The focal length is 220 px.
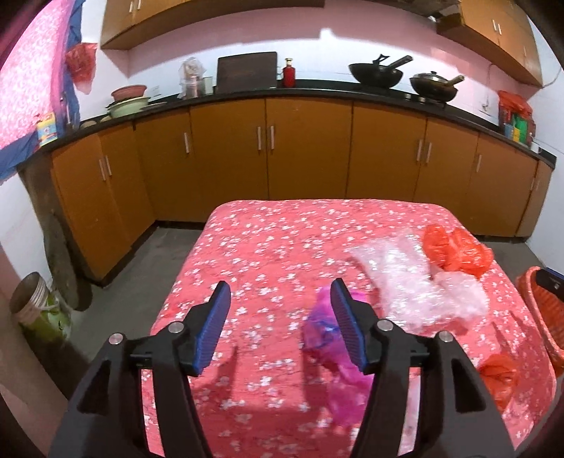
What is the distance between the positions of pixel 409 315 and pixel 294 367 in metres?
0.12

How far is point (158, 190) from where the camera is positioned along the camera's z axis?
1.13m

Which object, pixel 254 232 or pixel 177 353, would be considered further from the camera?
pixel 254 232

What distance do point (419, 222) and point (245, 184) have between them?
2.764 feet

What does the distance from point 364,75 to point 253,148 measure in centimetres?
72.0

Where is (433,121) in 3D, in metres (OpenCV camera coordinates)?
(0.719, -0.516, 0.754)

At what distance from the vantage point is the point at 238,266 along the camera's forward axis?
0.968ft

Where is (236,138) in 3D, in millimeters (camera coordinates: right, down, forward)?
(-212, -423, 933)

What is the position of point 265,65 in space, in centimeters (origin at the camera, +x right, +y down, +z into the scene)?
(-11.0, -107.6, 112.7)

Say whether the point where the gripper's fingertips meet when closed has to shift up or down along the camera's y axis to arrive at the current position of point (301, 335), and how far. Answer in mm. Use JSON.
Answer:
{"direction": "down", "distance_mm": 73}

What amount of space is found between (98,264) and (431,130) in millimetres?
1761

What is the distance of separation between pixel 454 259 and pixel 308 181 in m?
0.84

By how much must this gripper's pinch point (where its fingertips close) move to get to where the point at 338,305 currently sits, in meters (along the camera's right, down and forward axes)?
(0.028, 0.003, -0.029)

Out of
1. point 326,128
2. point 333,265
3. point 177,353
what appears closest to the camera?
point 177,353

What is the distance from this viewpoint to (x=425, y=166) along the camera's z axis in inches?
34.76

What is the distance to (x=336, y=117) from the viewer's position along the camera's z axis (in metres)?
0.83

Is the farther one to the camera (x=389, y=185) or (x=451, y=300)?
(x=389, y=185)

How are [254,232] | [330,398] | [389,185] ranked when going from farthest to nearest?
[389,185] → [254,232] → [330,398]

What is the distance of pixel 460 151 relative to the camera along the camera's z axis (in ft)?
2.61

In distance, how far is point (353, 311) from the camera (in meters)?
0.09

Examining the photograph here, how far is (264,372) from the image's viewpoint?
16.9 centimetres

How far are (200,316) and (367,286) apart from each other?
0.23 m

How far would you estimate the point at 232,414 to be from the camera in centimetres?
13.2

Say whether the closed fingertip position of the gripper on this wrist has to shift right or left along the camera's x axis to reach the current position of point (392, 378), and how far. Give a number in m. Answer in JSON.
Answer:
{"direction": "right", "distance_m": 0.033}

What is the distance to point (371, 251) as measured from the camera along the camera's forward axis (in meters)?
0.27

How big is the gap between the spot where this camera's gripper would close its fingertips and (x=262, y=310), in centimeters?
11.8
